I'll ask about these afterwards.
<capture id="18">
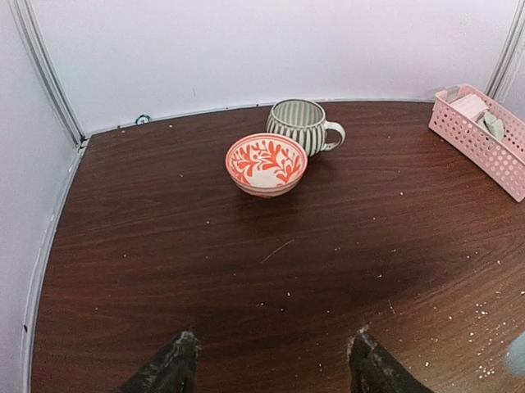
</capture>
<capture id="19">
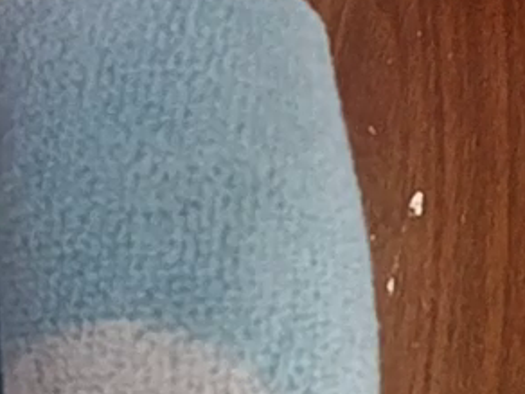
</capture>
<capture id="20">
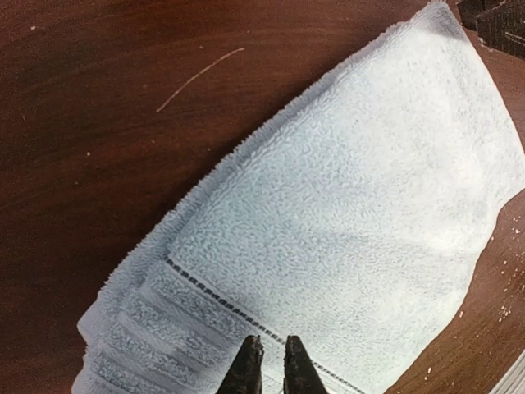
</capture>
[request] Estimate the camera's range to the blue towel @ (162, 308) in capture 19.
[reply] Roughly 6.4 cm from the viewpoint.
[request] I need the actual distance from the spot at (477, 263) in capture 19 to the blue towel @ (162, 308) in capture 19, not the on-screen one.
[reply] 12.4 cm or so.
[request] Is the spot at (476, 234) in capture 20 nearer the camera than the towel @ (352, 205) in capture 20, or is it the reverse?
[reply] The towel @ (352, 205) in capture 20 is nearer the lens.
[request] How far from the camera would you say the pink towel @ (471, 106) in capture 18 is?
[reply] I'd say 49.7 cm.
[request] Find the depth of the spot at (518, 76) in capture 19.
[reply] Its depth is about 20.1 cm.
